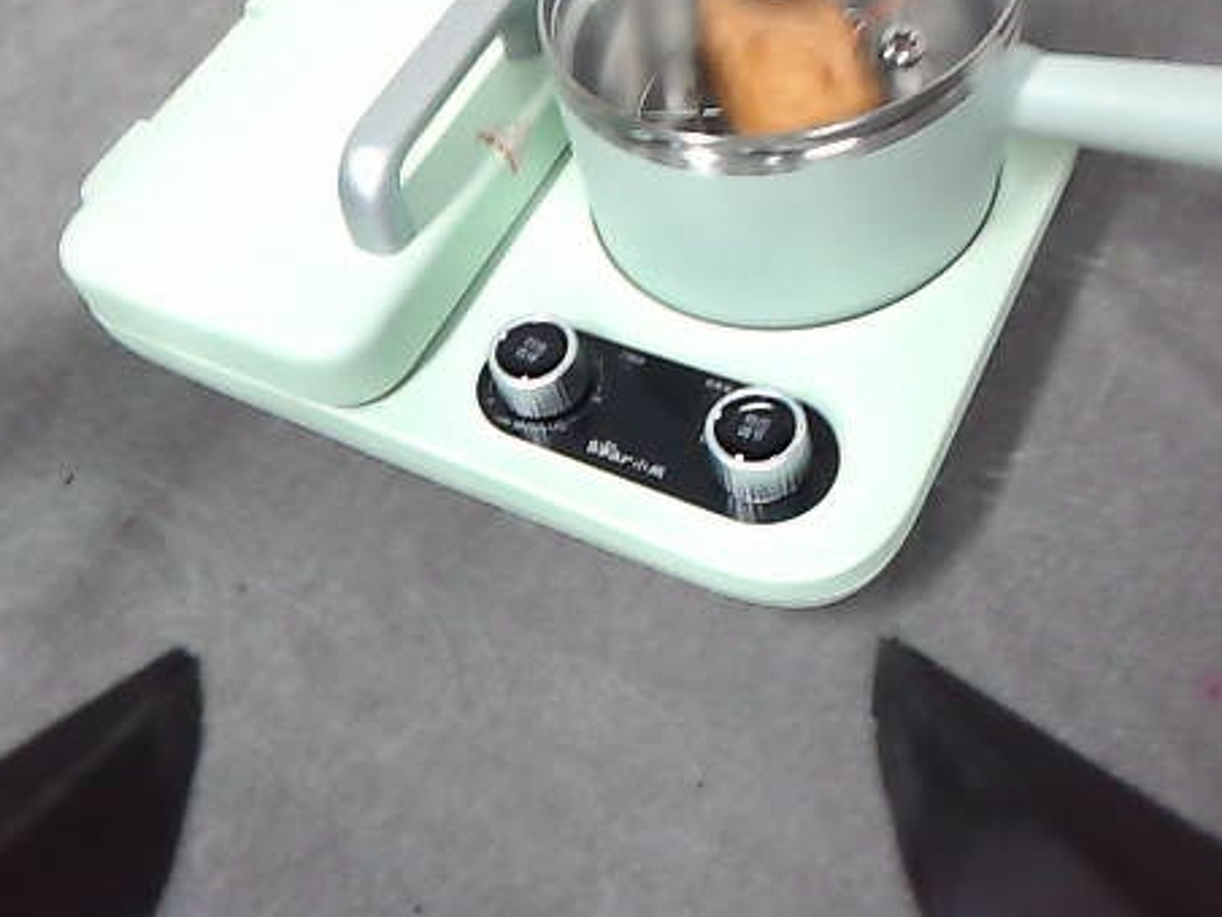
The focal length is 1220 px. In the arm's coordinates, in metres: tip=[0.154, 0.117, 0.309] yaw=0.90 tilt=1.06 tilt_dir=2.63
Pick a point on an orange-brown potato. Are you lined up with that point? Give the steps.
Orange-brown potato: at (779, 50)
Where the gripper would land if lowered vertically: below the image
Error right in the image ≈ 0.040 m
Error up in the image ≈ 0.277 m
Image right, in the arm's axes = (cos(yaw), sin(yaw)) = (cos(0.90), sin(0.90)) = (0.622, 0.783)
Image up, in the arm's axes = (-sin(yaw), cos(yaw)) = (-0.783, 0.622)
Move = error right × image right + error up × image up = 0.040 × (0.622, 0.783) + 0.277 × (-0.783, 0.622) = (-0.192, 0.204) m
Goal = tip + move = (0.154, 0.117) + (-0.192, 0.204) = (-0.038, 0.321) m
Length of the move = √((-0.192)² + 0.204²) = 0.280 m
Lined up (within 0.02 m)? 0.280 ≥ 0.02, so no
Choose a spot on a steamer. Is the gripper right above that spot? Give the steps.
Steamer: at (779, 212)
Where the gripper would land if lowered vertically: below the image
Error right in the image ≈ 0.033 m
Error up in the image ≈ 0.228 m
Image right, in the arm's axes = (cos(yaw), sin(yaw)) = (cos(0.90), sin(0.90)) = (0.622, 0.783)
Image up, in the arm's axes = (-sin(yaw), cos(yaw)) = (-0.783, 0.622)
Move = error right × image right + error up × image up = 0.033 × (0.622, 0.783) + 0.228 × (-0.783, 0.622) = (-0.158, 0.168) m
Goal = tip + move = (0.154, 0.117) + (-0.158, 0.168) = (-0.004, 0.285) m
Length of the move = √((-0.158)² + 0.168²) = 0.231 m
Lined up (within 0.02 m)? 0.231 ≥ 0.02, so no
